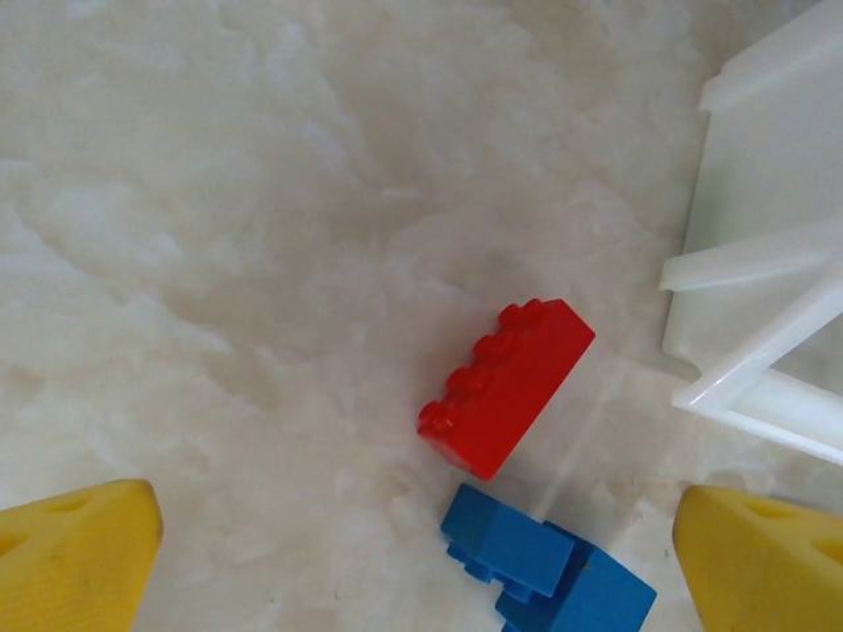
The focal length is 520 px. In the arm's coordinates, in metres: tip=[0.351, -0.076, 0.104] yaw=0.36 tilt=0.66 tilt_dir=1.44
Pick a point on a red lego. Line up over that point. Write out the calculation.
Red lego: pixel (507, 387)
Spot straight below the gripper: (326, 448)
Error right in the picture ≈ 0.052 m
Error up in the picture ≈ 0.021 m
Picture right, in the arm's axes = (cos(yaw), sin(yaw)) = (cos(0.36), sin(0.36)) = (0.936, 0.352)
Picture up, in the arm's axes = (-sin(yaw), cos(yaw)) = (-0.352, 0.936)
Move = error right · picture right + error up · picture up = 0.052 · (0.936, 0.352) + 0.021 · (-0.352, 0.936) = (0.041, 0.038) m
New position = tip + move = (0.351, -0.076) + (0.041, 0.038) = (0.392, -0.038) m
Length of the move = √(0.041² + 0.038²) = 0.056 m
Lined up before the move (within 0.02 m)? 0.056 ≥ 0.02, so no
